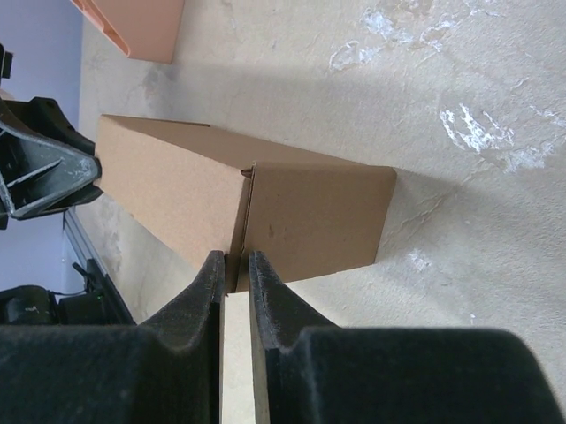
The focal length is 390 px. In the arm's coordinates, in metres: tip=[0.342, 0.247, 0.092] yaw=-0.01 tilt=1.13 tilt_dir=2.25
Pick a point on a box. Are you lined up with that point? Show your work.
Box: at (234, 193)
Spot straight below the gripper: (316, 244)
Gap right in the picture: about 0.006 m, after correcting for the viewing angle (in raw pixels, the point is left of the landing spot)
Gap up in the picture: about 0.025 m
Picture right, in the arm's axes = (cos(yaw), sin(yaw)) = (cos(-0.01), sin(-0.01)) = (1.000, -0.010)
Picture up, in the arm's axes = (-sin(yaw), cos(yaw)) = (0.010, 1.000)
Move = gap right * picture right + gap up * picture up = 0.006 * (1.000, -0.010) + 0.025 * (0.010, 1.000) = (0.006, 0.025) m
Target = tip + move = (0.342, 0.247) + (0.006, 0.025) = (0.348, 0.272) m
Length of the move = sqrt(0.006^2 + 0.025^2) = 0.026 m
Lined up (within 0.02 m)? 0.026 >= 0.02, so no
